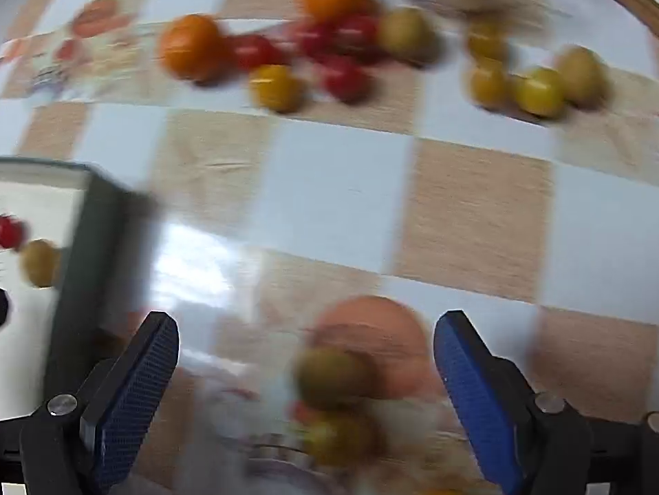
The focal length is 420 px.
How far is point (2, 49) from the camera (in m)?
0.31
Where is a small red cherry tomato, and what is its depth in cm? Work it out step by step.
Location: (255, 51)
Edge pixels: (233, 56), (277, 46)
Size in the image = sqrt((277 - 233)^2 + (56 - 46)^2) = 45 px
Physical size ≈ 2.3 cm
Distance = focal length * physical size / size in the image = 420 * 2.3 / 45 = 21.5 cm
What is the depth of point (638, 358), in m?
0.13
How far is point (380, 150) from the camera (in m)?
0.19
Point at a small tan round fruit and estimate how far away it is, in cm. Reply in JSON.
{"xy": [580, 69], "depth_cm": 15.3}
